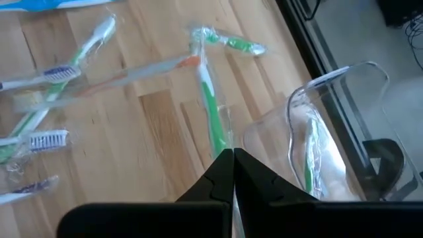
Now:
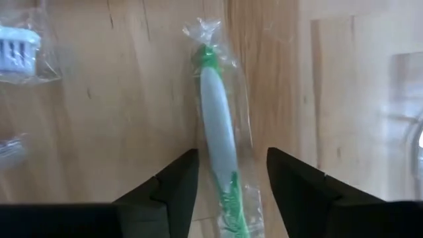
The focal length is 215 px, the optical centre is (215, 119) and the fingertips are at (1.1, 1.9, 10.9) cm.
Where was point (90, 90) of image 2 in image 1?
[85, 151]
